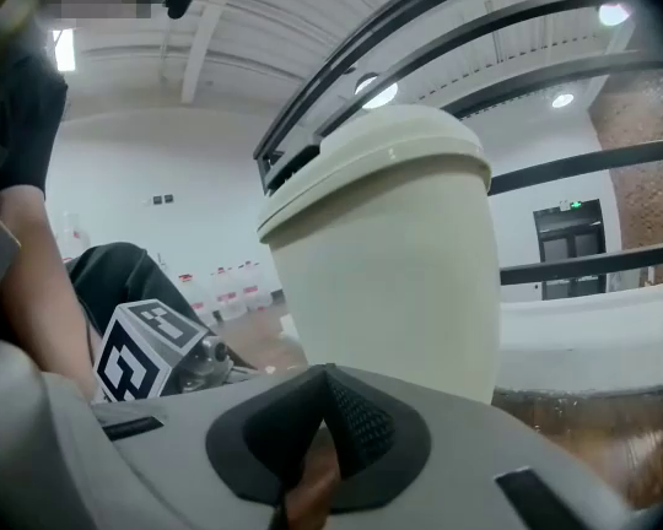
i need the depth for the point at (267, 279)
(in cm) 235.9 cm.
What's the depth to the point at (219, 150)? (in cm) 210.8 cm.
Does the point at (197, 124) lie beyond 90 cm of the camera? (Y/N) Y.
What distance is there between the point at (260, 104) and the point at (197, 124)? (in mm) 1247 mm.
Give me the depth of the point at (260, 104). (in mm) 2556 mm.
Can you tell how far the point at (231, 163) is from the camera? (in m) 2.215 m.
